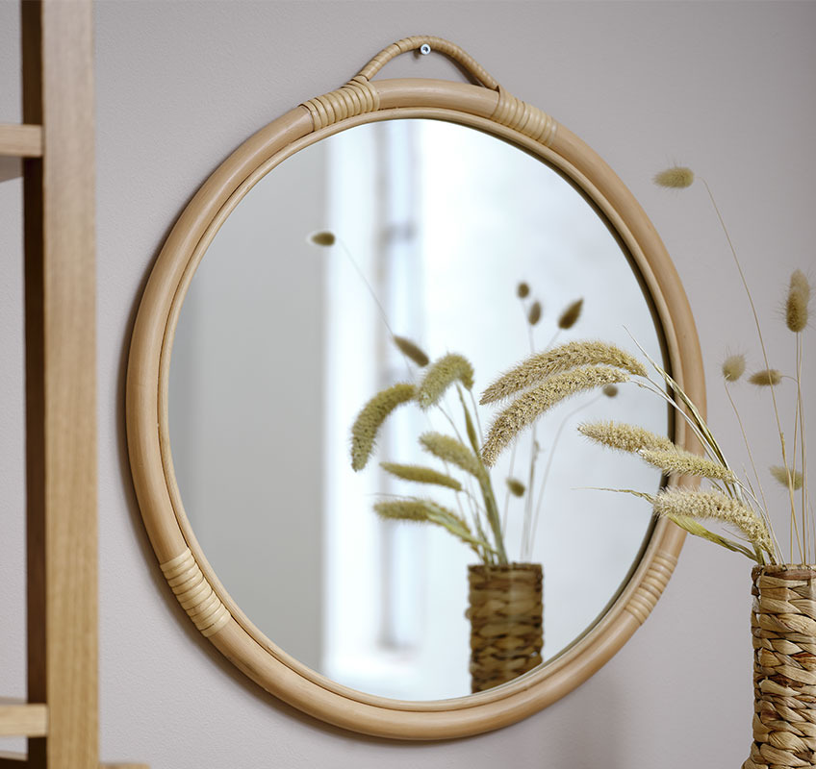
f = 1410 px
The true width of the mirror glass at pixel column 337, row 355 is 435 millimeters.
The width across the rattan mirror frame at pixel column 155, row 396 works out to 519 millimeters.
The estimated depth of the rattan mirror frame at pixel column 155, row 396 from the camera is 1007 millimeters.
